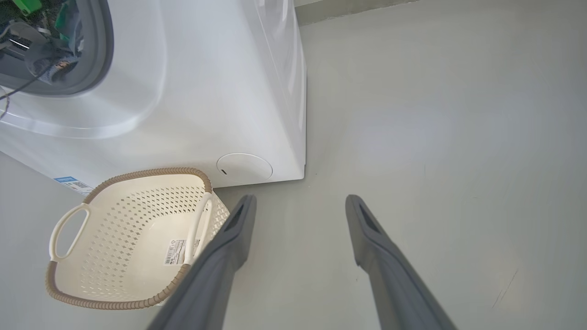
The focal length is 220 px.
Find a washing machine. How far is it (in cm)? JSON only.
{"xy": [207, 92], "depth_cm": 29.6}
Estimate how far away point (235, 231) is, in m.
0.08
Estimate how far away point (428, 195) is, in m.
0.41
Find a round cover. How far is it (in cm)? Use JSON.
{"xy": [244, 166], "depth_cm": 44.4}
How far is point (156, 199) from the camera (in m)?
0.49
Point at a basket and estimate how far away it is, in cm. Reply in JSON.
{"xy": [138, 173], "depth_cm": 43.4}
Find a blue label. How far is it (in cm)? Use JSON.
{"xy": [68, 179], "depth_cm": 50.6}
